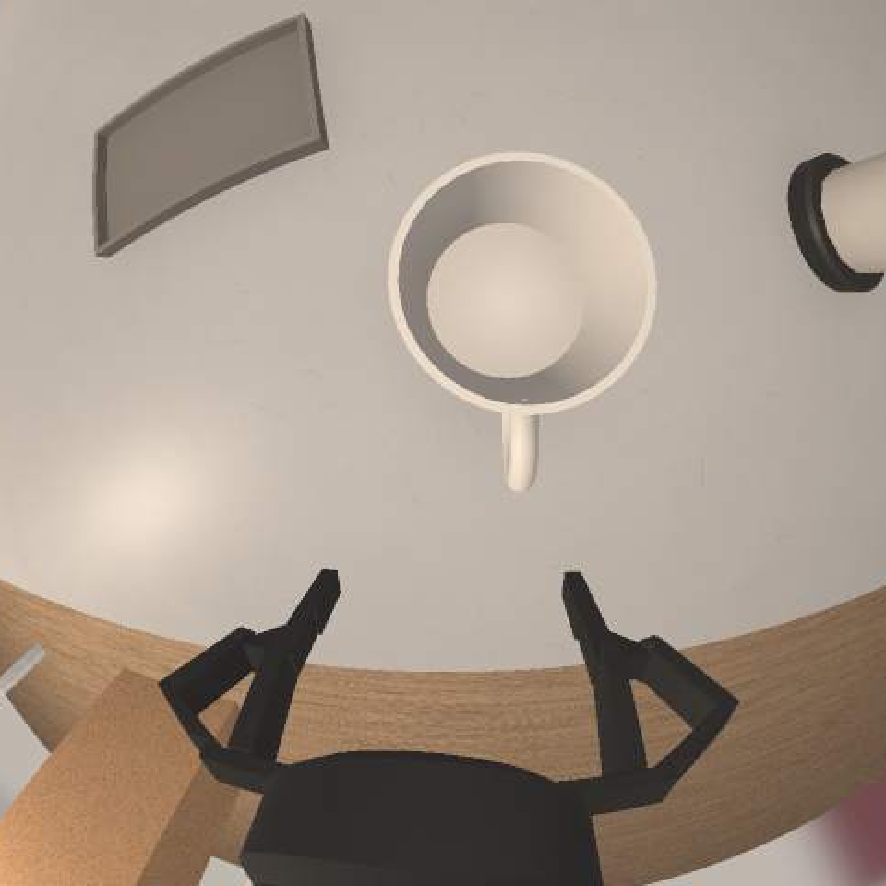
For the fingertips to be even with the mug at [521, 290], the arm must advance 5.6 cm.
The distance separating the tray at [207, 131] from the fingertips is 27.9 cm.
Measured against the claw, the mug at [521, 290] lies right.
